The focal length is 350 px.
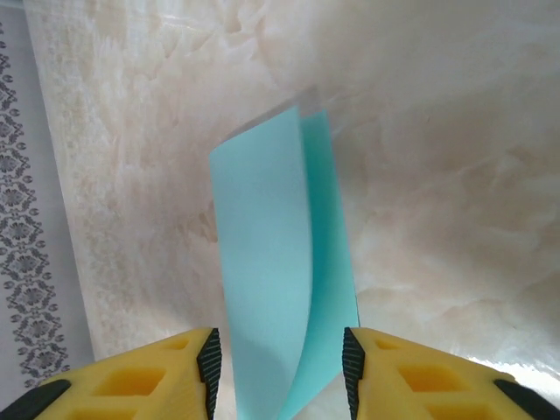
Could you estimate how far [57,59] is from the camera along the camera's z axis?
0.470 metres

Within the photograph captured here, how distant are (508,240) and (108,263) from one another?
44.8 cm

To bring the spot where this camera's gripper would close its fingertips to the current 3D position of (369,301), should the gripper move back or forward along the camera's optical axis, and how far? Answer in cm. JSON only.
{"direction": "forward", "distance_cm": 4.4}

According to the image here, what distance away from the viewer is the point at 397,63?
11.3cm

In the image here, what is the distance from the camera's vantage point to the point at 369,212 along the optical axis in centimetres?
13.1

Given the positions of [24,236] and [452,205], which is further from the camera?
[24,236]

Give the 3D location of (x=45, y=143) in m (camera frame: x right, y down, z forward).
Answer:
(-0.433, -0.129, 0.627)

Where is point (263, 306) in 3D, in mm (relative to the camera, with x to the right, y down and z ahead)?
(-9, 50, 186)

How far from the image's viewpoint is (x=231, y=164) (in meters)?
0.190

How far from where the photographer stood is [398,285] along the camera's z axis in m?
0.126

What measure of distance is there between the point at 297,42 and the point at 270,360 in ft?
0.522

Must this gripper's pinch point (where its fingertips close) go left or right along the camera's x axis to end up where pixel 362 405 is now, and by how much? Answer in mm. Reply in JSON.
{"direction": "right", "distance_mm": 18}

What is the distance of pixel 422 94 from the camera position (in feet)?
0.356

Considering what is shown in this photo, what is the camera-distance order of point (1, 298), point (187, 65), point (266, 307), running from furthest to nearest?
point (1, 298), point (187, 65), point (266, 307)

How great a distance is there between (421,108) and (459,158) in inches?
0.81

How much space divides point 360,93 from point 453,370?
0.311 feet

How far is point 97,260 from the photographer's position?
477mm

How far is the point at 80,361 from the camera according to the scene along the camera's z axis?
0.652 meters

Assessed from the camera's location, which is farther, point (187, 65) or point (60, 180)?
point (60, 180)

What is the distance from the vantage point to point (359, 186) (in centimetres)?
13.2

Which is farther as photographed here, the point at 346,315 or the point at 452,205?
the point at 346,315

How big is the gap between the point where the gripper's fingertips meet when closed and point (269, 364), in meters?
0.109

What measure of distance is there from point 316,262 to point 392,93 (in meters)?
0.078

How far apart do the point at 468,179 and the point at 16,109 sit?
751mm

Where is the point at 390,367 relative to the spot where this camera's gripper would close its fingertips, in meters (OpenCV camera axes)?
(0.021, -0.005, -0.026)

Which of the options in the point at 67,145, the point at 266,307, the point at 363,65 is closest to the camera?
the point at 363,65

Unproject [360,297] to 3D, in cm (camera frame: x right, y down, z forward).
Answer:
(3.3, 3.4, 14.0)
